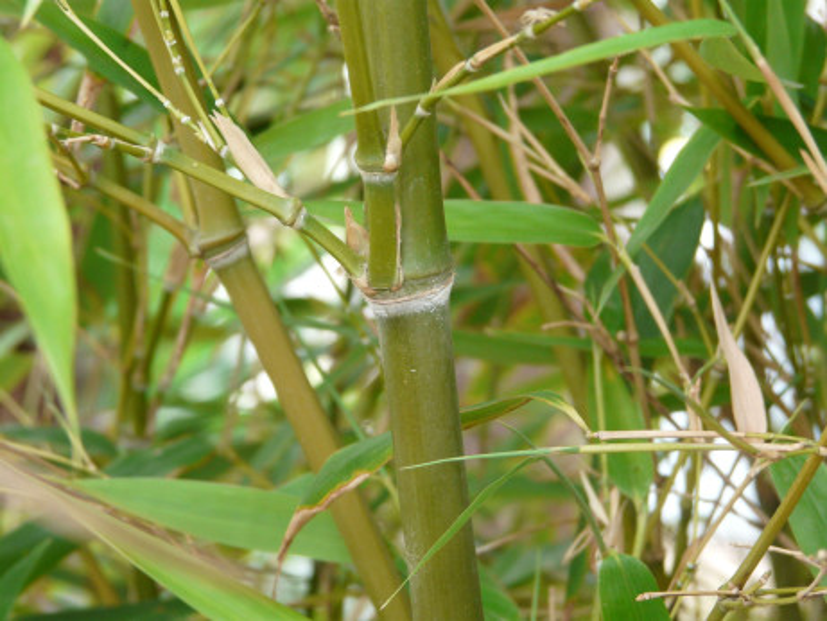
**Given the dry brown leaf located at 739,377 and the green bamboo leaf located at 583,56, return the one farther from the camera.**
The dry brown leaf is the more distant one.

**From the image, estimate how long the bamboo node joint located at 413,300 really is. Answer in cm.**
About 2.7 cm.

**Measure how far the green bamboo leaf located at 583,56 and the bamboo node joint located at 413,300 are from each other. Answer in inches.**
Approximately 4.8 in.

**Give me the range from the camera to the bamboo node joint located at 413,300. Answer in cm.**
Somewhere near 53.0 cm.

